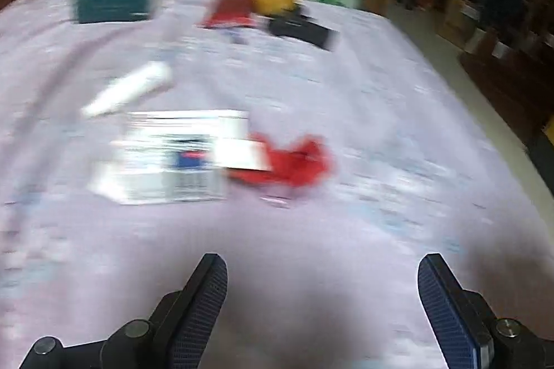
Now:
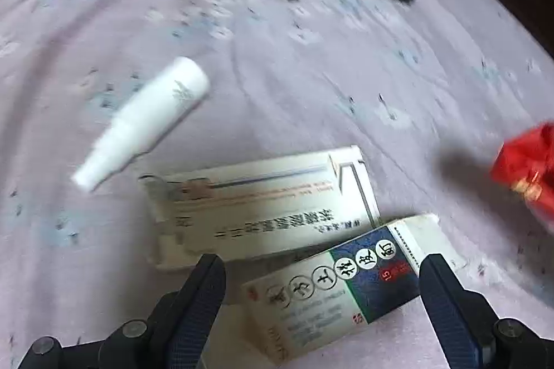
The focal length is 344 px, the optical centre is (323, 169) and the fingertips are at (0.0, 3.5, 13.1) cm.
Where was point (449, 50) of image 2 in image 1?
[343, 77]
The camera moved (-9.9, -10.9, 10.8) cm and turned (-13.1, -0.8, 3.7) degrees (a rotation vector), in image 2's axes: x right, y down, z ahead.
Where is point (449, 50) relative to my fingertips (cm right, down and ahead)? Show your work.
In image 1: (343, 77)
Lens distortion: too large to triangulate
Depth ≈ 30.1 cm
Right of the camera ≈ 12.2 cm
Down from the camera ≈ -11.5 cm
Offset = (right, down, depth) - fingertips = (12.2, -11.5, 30.1) - (0.0, 3.5, 13.1) = (12.2, -15.0, 17.0) cm
If I closed now, would that point be between the fingertips? no
